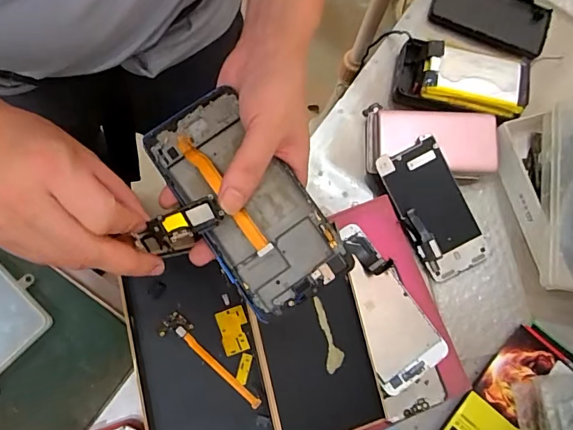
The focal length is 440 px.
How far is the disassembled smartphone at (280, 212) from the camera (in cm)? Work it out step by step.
Edge pixels: (185, 109), (310, 295)
Actual size parallel to the image plane ≈ 15.1 cm
Size in pixels = √((310 - 185)² + (295 - 109)²) = 224 px
Distance = focal length · actual size / size in pixels = 440 · 15.1 / 224 = 29.7 cm
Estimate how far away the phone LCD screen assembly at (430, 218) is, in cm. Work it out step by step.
Edge pixels: (403, 150), (464, 271)
Actual size parallel to the image plane ≈ 14.0 cm
Size in pixels = √((464 - 403)² + (271 - 150)²) = 136 px
Distance = focal length · actual size / size in pixels = 440 · 14.0 / 136 = 45.3 cm
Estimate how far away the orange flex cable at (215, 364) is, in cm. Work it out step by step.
Edge pixels: (176, 327), (259, 406)
Actual size parallel to the image plane ≈ 10.0 cm
Size in pixels = √((259 - 176)² + (406 - 327)²) = 115 px
Distance = focal length · actual size / size in pixels = 440 · 10.0 / 115 = 38.3 cm
